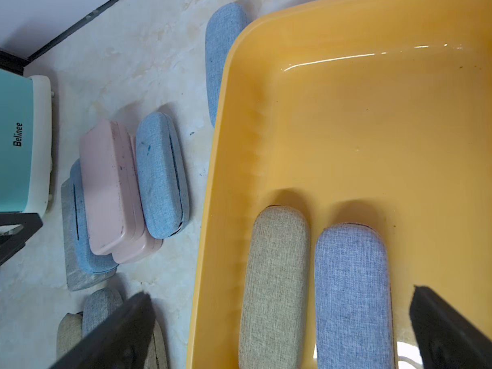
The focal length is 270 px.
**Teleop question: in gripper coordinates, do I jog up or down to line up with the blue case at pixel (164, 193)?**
down

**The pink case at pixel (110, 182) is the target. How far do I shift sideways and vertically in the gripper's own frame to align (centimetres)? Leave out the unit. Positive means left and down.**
(22.7, 9.9)

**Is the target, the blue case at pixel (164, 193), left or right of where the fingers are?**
left

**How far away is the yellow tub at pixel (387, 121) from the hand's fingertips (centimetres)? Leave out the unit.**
21.3

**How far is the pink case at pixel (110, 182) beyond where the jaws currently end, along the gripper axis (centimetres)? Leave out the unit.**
23.5

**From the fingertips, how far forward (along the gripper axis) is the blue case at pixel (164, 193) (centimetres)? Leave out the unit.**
21.9

